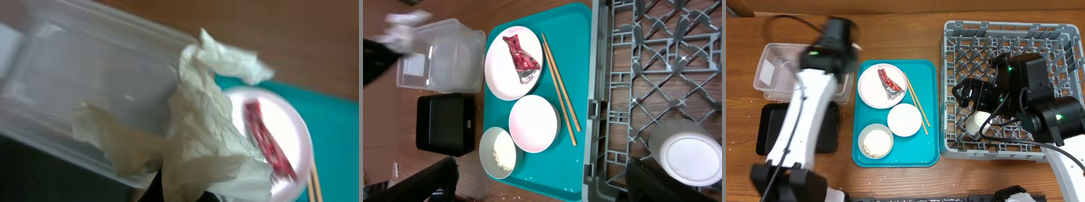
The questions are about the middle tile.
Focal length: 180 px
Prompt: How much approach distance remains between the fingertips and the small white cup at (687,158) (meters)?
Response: It's 0.076 m.

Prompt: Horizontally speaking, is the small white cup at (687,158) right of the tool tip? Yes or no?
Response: Yes.

